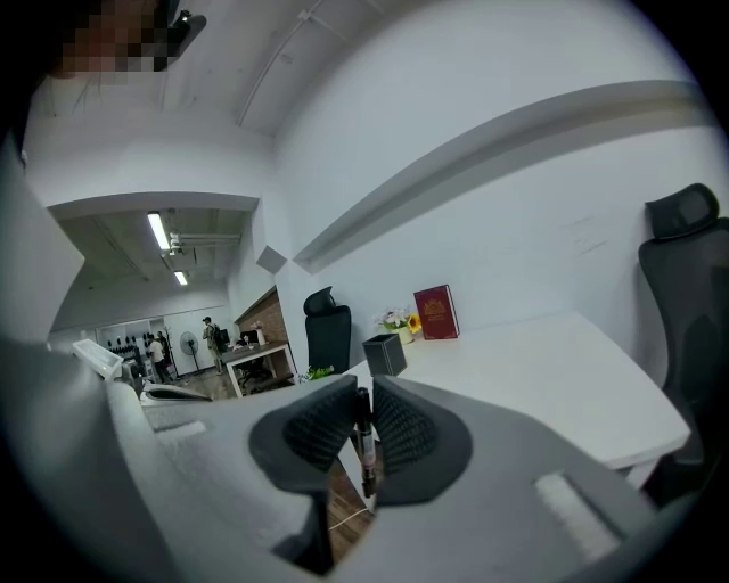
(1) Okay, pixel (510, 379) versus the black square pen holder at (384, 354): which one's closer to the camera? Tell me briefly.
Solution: Pixel (510, 379), it seems.
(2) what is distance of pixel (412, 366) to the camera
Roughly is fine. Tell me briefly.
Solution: Estimated at 52cm.
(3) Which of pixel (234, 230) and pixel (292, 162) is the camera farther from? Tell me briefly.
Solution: Pixel (234, 230), by depth.
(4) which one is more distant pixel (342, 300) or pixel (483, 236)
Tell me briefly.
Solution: Farther: pixel (342, 300)
